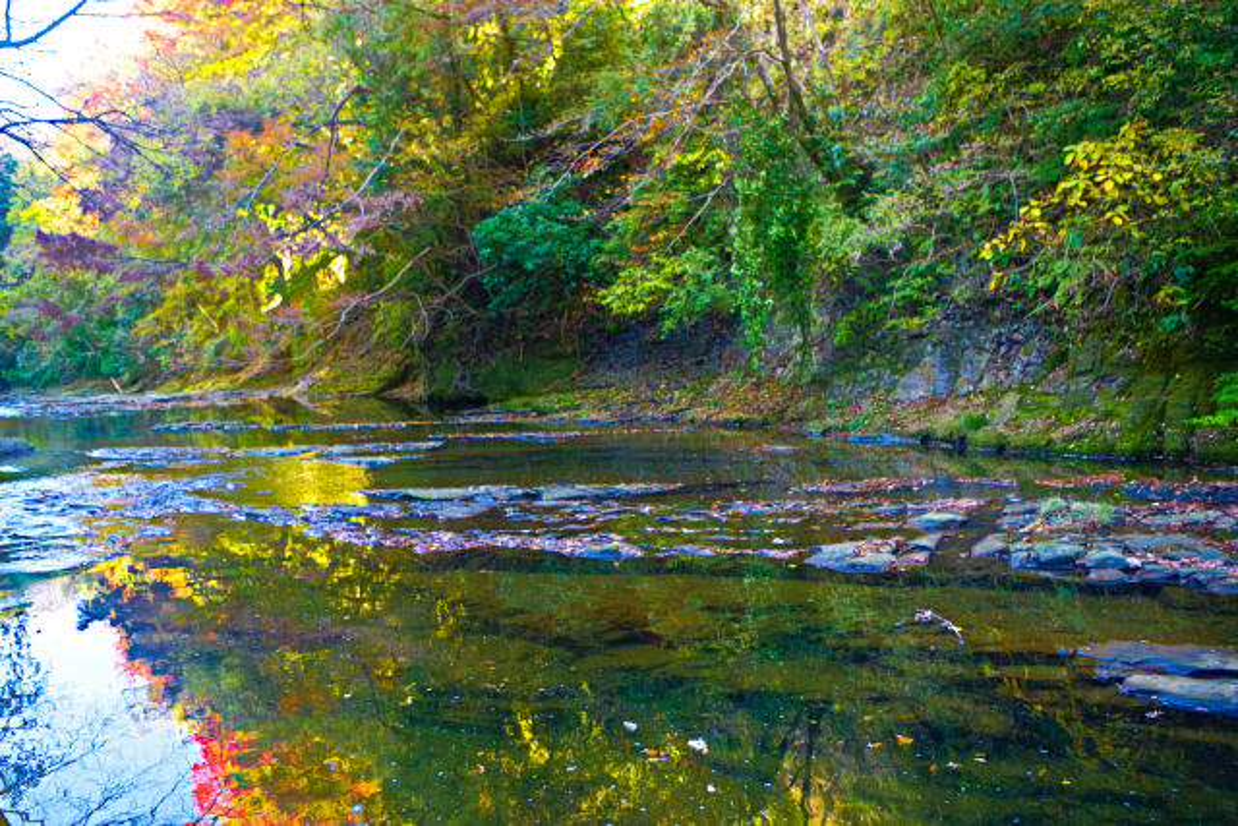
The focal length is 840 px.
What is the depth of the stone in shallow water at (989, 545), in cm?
536.3
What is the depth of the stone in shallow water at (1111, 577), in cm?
465.2
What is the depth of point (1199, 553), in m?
4.809
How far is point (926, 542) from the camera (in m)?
5.447
